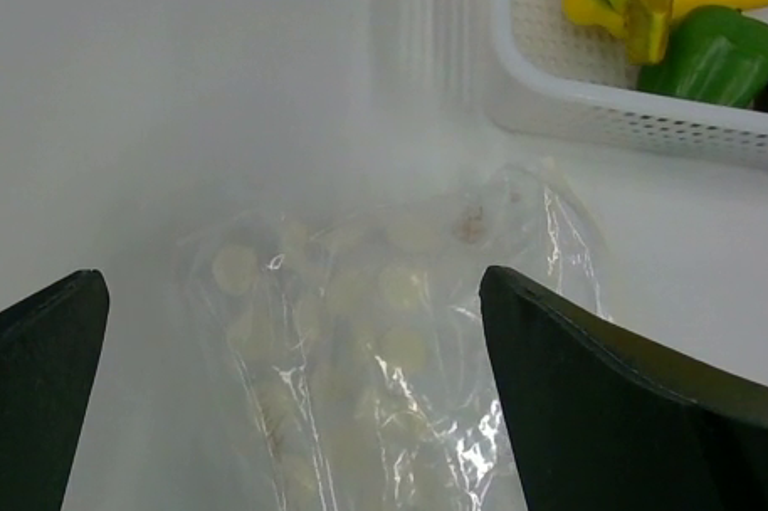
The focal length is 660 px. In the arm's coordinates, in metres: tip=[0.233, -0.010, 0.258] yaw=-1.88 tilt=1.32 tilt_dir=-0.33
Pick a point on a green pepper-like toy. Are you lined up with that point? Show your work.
Green pepper-like toy: at (725, 56)
Spot straight below the gripper: (248, 421)
Offset right in the picture ≈ 0.291 m
Offset up in the picture ≈ 0.216 m
Picture right, in the arm's axes = (cos(yaw), sin(yaw)) = (cos(-1.88), sin(-1.88)) = (-0.304, -0.953)
Picture up, in the arm's axes = (-sin(yaw), cos(yaw)) = (0.953, -0.304)
Move = offset right · picture right + offset up · picture up = 0.291 · (-0.304, -0.953) + 0.216 · (0.953, -0.304) = (0.117, -0.343) m
Goal = tip + move = (0.233, -0.010) + (0.117, -0.343) = (0.350, -0.353) m
Length of the move = √(0.117² + (-0.343)²) = 0.362 m
Lined up (within 0.02 m)? 0.362 ≥ 0.02, so no
